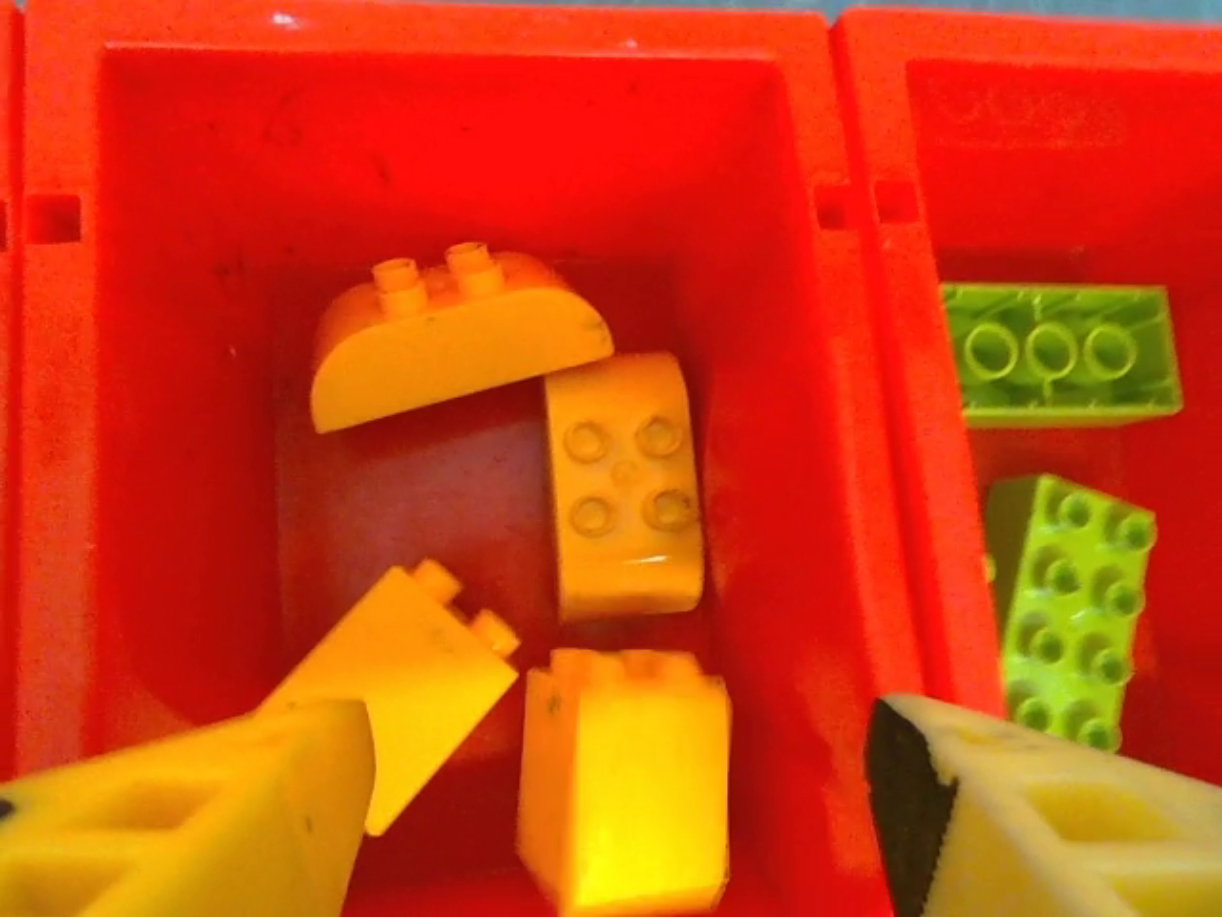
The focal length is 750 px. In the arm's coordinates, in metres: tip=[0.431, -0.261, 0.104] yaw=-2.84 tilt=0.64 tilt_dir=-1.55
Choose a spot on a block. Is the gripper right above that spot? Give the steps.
Block: pixel (625, 749)
Where the gripper would land: (558, 681)
Error right in the picture ≈ 0.012 m
Error up in the picture ≈ -0.012 m
Picture right, in the arm's axes = (cos(yaw), sin(yaw)) = (cos(-2.84), sin(-2.84)) = (-0.955, -0.297)
Picture up, in the arm's axes = (-sin(yaw), cos(yaw)) = (0.297, -0.955)
Move = error right × picture right + error up × picture up = 0.012 × (-0.955, -0.297) + (-0.012) × (0.297, -0.955) = (-0.015, 0.008) m
Goal = tip + move = (0.431, -0.261) + (-0.015, 0.008) = (0.416, -0.253) m
Distance to move = √((-0.015)² + 0.008²) = 0.017 m
Lined up (within 0.02 m)? 0.017 < 0.02, so yes
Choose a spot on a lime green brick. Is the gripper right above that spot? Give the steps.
Lime green brick: pixel (1045, 354)
Where the gripper would land: (558, 681)
Error right in the picture ≈ 0.121 m
Error up in the picture ≈ 0.072 m
Picture right, in the arm's axes = (cos(yaw), sin(yaw)) = (cos(-2.84), sin(-2.84)) = (-0.955, -0.297)
Picture up, in the arm's axes = (-sin(yaw), cos(yaw)) = (0.297, -0.955)
Move = error right × picture right + error up × picture up = 0.121 × (-0.955, -0.297) + 0.072 × (0.297, -0.955) = (-0.094, -0.105) m
Goal = tip + move = (0.431, -0.261) + (-0.094, -0.105) = (0.337, -0.366) m
Distance to move = √((-0.094)² + (-0.105)²) = 0.141 m
Lined up (within 0.02 m)? 0.141 ≥ 0.02, so no
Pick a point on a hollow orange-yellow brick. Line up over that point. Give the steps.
Hollow orange-yellow brick: pixel (413, 339)
Where the gripper would land: (558, 681)
Error right in the picture ≈ -0.029 m
Error up in the picture ≈ 0.068 m
Picture right, in the arm's axes = (cos(yaw), sin(yaw)) = (cos(-2.84), sin(-2.84)) = (-0.955, -0.297)
Picture up, in the arm's axes = (-sin(yaw), cos(yaw)) = (0.297, -0.955)
Move = error right × picture right + error up × picture up = -0.029 × (-0.955, -0.297) + 0.068 × (0.297, -0.955) = (0.048, -0.056) m
Goal = tip + move = (0.431, -0.261) + (0.048, -0.056) = (0.479, -0.317) m
Distance to move = √(0.048² + (-0.056)²) = 0.074 m
Lined up before the move (within 0.02 m)? 0.074 ≥ 0.02, so no
